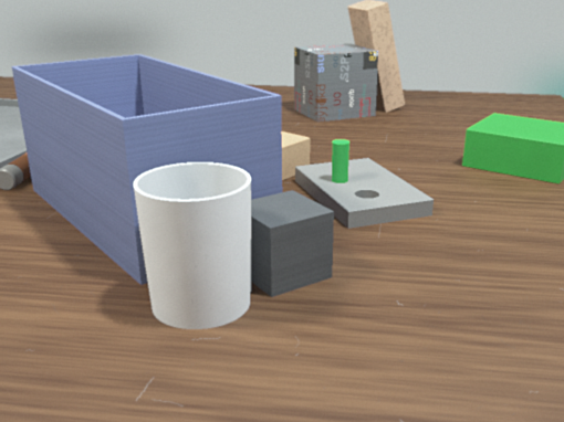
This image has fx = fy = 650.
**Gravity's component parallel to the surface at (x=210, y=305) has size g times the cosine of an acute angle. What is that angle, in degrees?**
2 deg

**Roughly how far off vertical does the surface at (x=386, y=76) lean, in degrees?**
0 deg

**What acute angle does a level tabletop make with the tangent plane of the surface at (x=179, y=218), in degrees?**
89 deg

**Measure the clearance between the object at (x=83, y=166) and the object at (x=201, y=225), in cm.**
1.0 centimeters

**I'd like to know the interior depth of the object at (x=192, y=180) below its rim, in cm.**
6.1 centimeters

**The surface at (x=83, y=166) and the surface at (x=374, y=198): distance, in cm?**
18.2 centimeters

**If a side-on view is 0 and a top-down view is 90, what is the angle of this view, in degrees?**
22 deg

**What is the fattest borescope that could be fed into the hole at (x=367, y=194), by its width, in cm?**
1.7 centimeters

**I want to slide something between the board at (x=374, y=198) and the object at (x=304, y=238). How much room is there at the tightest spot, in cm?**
4.9 centimeters

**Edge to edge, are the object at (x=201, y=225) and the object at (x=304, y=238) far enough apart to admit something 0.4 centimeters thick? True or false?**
True

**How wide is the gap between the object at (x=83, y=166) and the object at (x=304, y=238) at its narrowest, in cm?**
1.4 centimeters

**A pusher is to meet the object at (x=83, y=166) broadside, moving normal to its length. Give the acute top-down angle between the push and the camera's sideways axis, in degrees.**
36 deg

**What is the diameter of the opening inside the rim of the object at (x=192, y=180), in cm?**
5.0 centimeters

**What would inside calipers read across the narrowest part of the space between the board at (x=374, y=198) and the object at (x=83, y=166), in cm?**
4.5 centimeters

